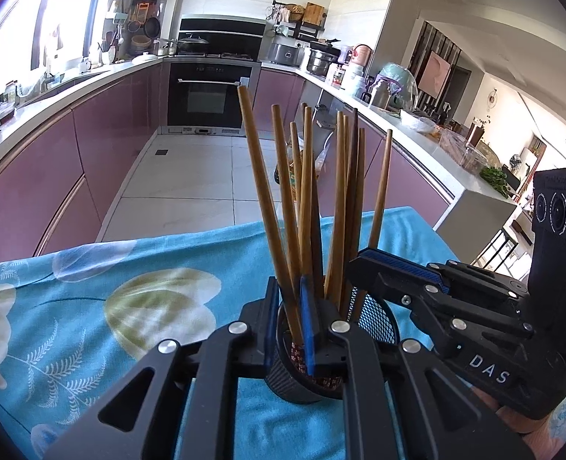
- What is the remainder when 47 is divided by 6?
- The remainder is 5.
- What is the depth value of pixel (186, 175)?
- Roughly 158.1 centimeters.
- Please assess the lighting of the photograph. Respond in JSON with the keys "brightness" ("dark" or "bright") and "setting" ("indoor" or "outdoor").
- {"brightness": "bright", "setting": "indoor"}
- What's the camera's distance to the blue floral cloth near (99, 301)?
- Its depth is about 18.2 centimeters.
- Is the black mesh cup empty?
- No, the cup holds several long sticks.
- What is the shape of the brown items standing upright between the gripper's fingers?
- Long, thin and straight
